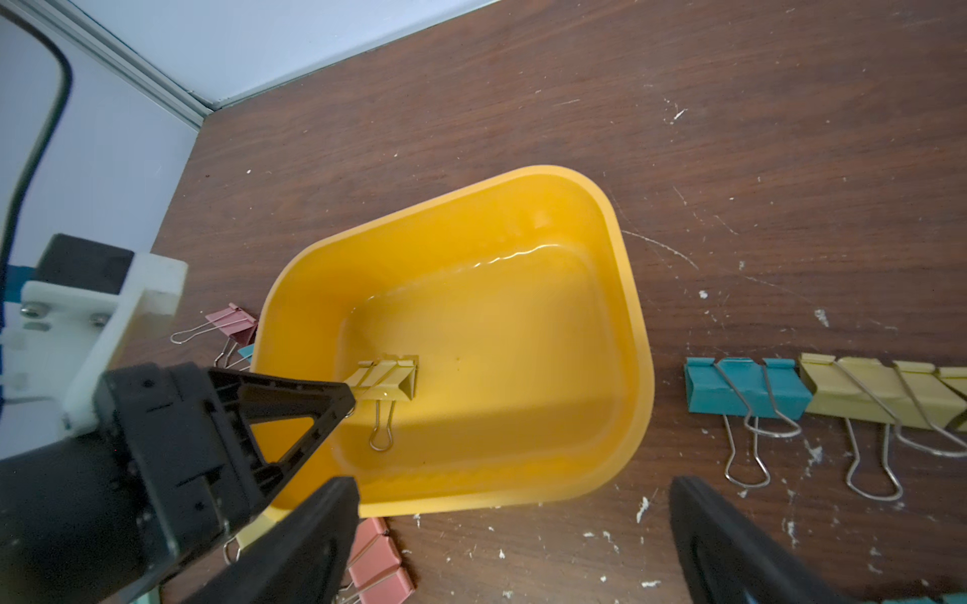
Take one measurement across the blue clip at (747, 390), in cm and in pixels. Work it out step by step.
True span ≈ 2.9 cm
Edges: (747, 413), (749, 358)
Apparent span = sqrt((749 - 747)^2 + (413 - 358)^2) = 55 px
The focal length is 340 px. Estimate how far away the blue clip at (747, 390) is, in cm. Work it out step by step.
Distance = focal length * true span / apparent span = 340 * 2.9 / 55 = 17.9 cm
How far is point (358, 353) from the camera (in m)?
0.287
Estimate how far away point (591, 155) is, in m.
0.281
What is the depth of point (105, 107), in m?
0.466
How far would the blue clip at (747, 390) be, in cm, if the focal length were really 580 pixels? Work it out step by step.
Distance = focal length * true span / apparent span = 580 * 2.9 / 55 = 30.6 cm
